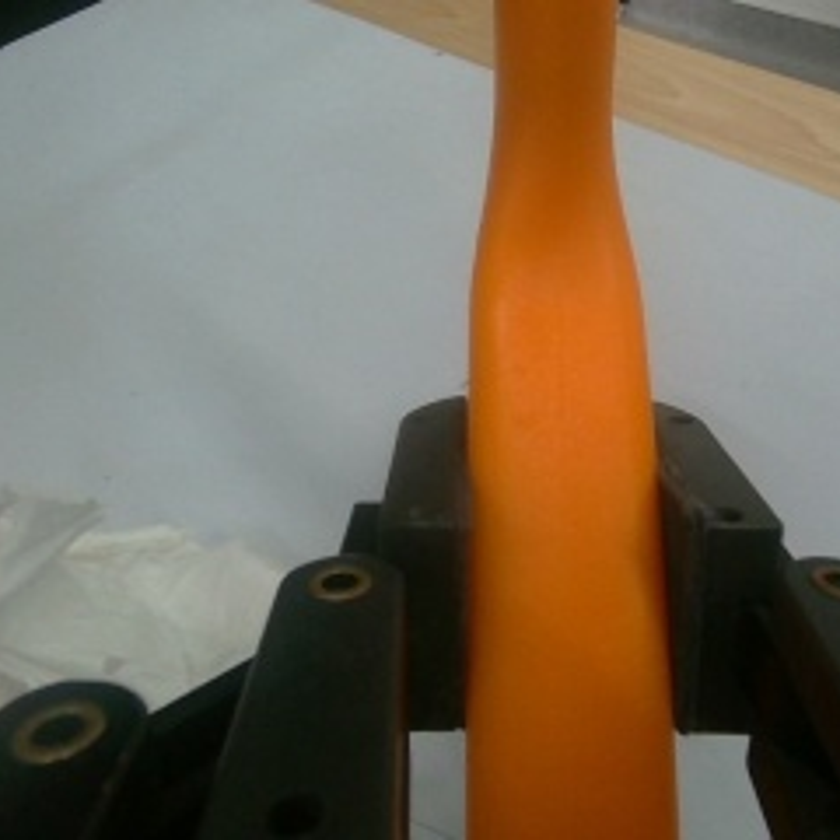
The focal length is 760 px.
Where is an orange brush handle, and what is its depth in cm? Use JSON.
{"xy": [568, 666], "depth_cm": 7.8}
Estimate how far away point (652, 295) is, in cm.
24.0
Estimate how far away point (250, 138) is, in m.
0.313
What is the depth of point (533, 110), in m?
0.098
